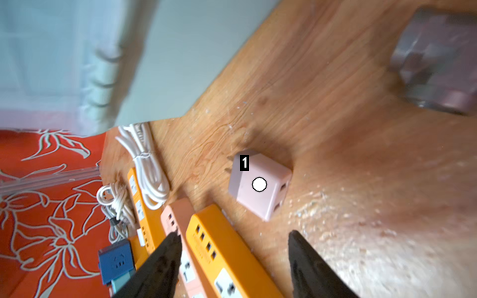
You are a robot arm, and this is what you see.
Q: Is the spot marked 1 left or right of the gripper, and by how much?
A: Right by 1.9 cm
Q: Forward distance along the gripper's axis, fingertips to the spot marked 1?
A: 4.3 cm
